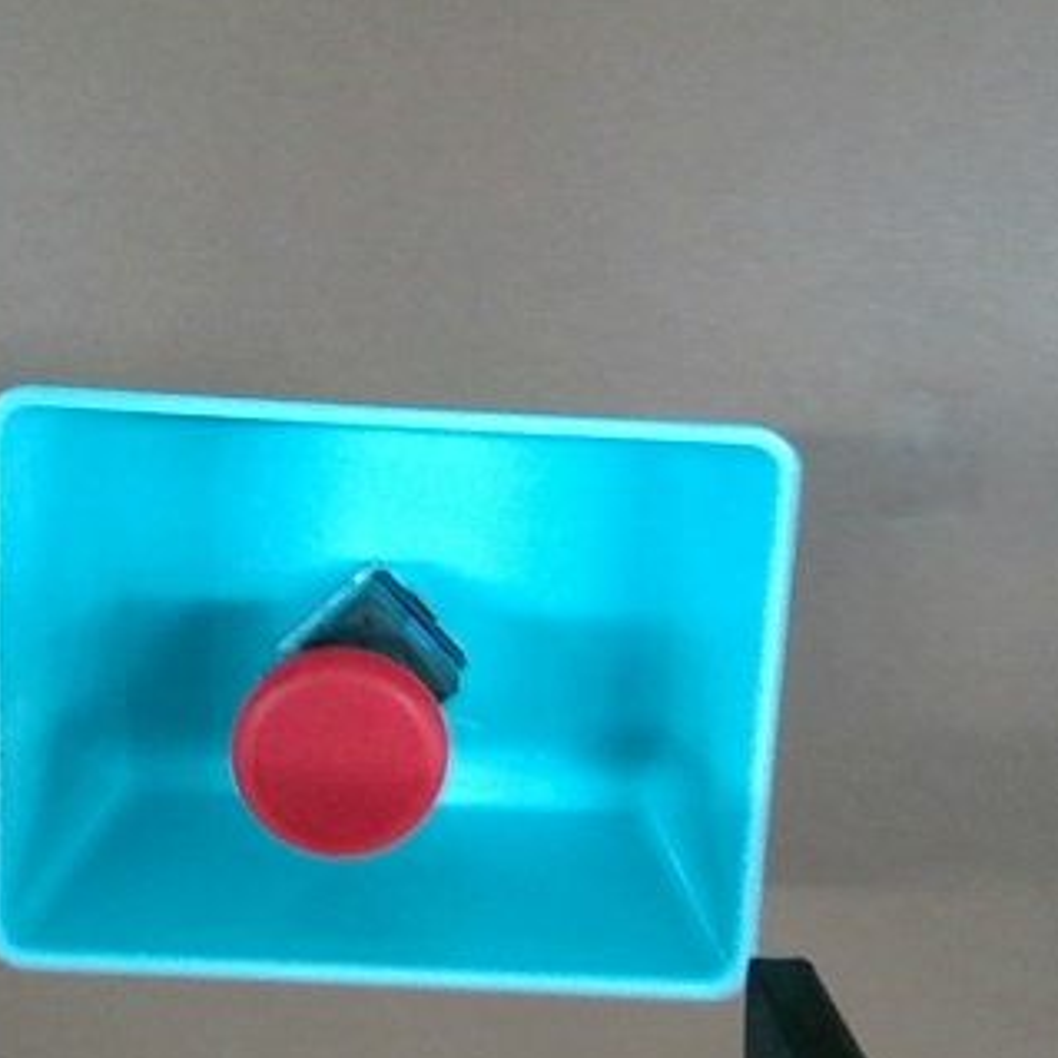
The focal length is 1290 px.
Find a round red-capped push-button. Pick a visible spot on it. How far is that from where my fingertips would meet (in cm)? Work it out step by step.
Where the fingertips would meet: at (374, 994), depth ≈ 16.4 cm
Round red-capped push-button: at (346, 741), depth ≈ 22.6 cm
Forward = object depth - fingertip depth = 22.6 - 16.4 = 6.2 cm
Right of the fingertips ≈ -0.9 cm
Down from the fingertips ≈ -2.1 cm
Total distance = √(forward² + right² + down²) = √(6.2² + (-0.9)² + (-2.1)²) = 6.6 cm
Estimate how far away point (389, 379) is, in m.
0.296
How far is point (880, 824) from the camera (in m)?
0.314
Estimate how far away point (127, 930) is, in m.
0.255
